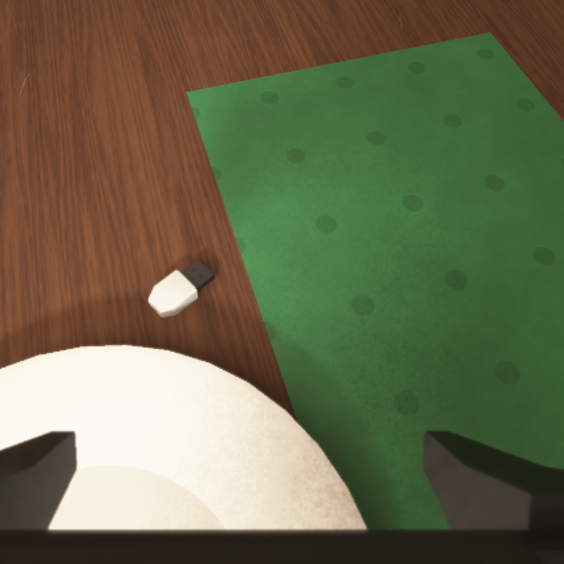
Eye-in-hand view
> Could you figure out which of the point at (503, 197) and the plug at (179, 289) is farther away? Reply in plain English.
The point at (503, 197) is further.
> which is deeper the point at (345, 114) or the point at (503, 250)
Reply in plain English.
The point at (345, 114) is deeper.
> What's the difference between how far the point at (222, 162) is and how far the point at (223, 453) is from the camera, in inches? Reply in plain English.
by 3.4 inches
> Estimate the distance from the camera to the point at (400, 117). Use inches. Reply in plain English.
Around 12.4 inches.
